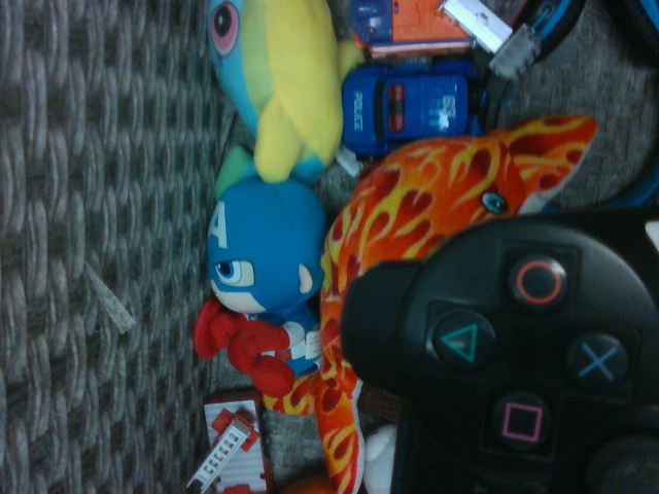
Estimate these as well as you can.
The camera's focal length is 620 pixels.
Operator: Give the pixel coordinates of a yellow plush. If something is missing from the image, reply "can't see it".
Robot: (288, 71)
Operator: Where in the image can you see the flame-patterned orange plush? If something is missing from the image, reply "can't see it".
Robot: (412, 237)
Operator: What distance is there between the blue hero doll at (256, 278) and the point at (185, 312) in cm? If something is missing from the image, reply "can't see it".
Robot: I get 6.0 cm.
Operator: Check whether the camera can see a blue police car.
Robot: yes
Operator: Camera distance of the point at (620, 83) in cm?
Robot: 42.3 cm from the camera.
